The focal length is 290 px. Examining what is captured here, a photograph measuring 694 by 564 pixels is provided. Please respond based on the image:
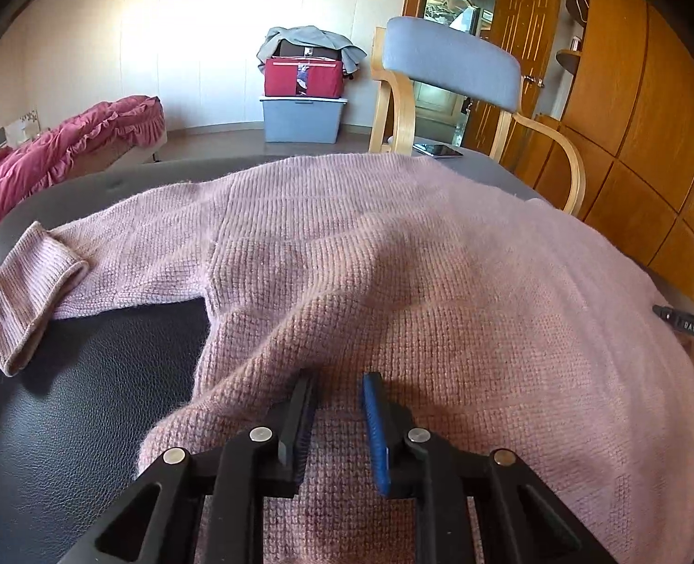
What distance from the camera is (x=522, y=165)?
4.435 feet

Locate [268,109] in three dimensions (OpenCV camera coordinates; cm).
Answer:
(-52.1, -118.8, 163.5)

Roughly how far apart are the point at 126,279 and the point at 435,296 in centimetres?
18.7

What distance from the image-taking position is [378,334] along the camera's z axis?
5.39 inches

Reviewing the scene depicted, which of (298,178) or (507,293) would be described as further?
(298,178)

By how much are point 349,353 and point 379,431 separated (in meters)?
0.052

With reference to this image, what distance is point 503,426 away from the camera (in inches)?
4.36

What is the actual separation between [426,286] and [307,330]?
79mm

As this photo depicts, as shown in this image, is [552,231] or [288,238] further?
[552,231]

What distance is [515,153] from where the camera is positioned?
1.477m

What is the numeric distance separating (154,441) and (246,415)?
3.8 cm

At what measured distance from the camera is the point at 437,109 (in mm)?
2928

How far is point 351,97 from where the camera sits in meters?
1.941

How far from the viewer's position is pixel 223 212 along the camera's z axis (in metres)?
0.186

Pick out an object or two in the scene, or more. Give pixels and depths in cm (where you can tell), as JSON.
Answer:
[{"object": "pink knitted sweater", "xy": [392, 267], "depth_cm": 16.5}, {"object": "dark leather-look table", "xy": [75, 398]}, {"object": "red quilt", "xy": [67, 146]}, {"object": "turned-back cuff", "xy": [23, 296]}]

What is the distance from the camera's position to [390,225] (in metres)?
0.191

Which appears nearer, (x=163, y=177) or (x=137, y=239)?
(x=137, y=239)

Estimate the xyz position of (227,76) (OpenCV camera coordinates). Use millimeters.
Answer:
(-903, -1632, 1654)
